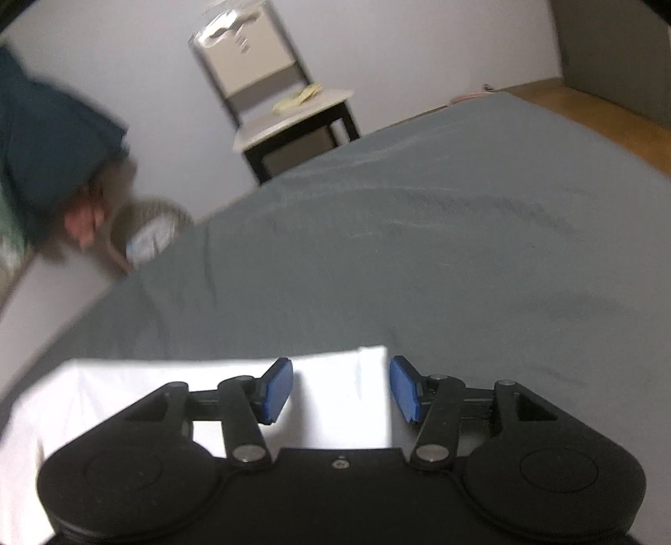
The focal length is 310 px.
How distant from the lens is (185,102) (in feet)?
3.587

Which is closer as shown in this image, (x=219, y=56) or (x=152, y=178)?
(x=219, y=56)

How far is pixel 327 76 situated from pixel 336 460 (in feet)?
4.882

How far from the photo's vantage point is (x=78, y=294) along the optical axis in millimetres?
1102

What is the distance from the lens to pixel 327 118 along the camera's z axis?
927 mm

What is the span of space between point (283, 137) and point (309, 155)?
1.536 feet

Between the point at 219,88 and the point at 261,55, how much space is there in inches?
9.60

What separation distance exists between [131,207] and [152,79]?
2.183 ft

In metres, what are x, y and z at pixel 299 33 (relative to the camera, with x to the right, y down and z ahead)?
(-0.171, -1.119, 0.998)

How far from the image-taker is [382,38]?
1065 millimetres

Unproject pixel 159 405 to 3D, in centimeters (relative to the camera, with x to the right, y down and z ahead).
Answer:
(-5.3, 3.3, 7.6)

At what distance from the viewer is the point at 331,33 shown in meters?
1.021

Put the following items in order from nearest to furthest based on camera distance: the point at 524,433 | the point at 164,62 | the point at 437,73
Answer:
the point at 524,433 → the point at 164,62 → the point at 437,73

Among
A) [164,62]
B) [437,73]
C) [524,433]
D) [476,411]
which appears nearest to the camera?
[524,433]

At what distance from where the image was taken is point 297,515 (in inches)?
1.65

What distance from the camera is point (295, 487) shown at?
0.049m

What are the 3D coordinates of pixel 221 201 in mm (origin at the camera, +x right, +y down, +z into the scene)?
(-603, -466, 1473)

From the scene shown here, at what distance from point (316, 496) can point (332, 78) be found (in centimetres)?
150.3

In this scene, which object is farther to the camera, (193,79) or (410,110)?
(410,110)

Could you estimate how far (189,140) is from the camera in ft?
3.996

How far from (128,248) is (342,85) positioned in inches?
47.33

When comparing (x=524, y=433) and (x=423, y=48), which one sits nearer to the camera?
(x=524, y=433)

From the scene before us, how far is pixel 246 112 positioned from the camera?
1.173 metres
